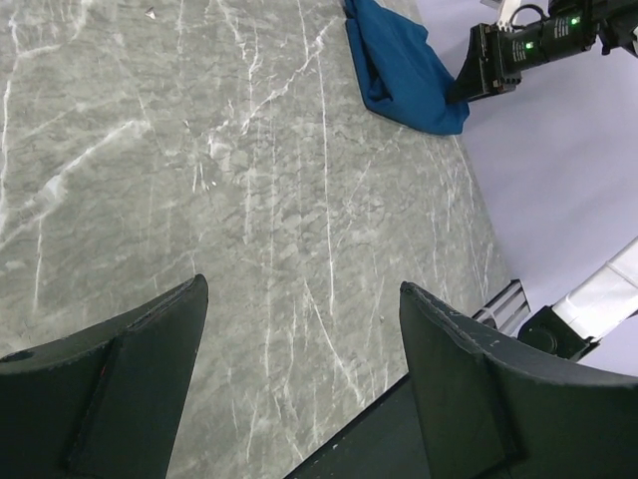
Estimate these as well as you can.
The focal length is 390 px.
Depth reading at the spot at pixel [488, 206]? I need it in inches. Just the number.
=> 31.0
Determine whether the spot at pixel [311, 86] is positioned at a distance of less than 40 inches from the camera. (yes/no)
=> Yes.
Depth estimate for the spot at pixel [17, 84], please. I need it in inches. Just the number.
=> 10.0
